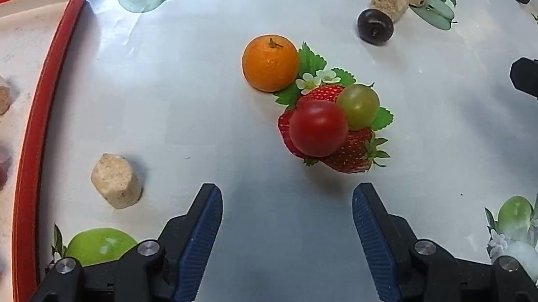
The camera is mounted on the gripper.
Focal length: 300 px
If this photo were flipped top to bottom, which half would the green grape at x=358, y=106 appear in, right or left?
right
Imagine looking back at the camera from the far side of the scene. Would the dark plum at x=375, y=27 be on your right or left compared to the tangerine at x=270, y=63?
left
